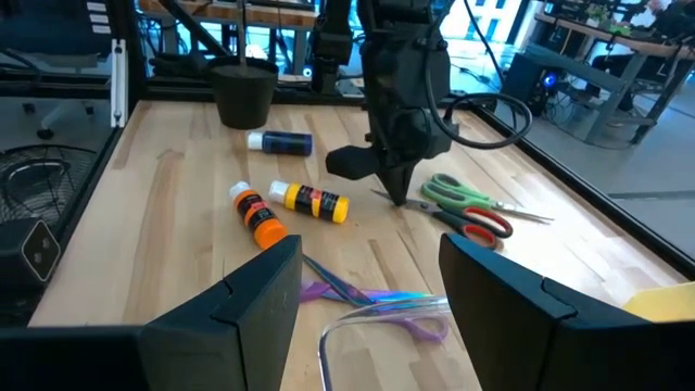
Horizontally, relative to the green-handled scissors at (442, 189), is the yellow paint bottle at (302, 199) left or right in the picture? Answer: Left.
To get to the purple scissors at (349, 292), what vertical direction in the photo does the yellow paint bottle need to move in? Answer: Down.
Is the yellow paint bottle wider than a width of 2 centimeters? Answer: Yes.
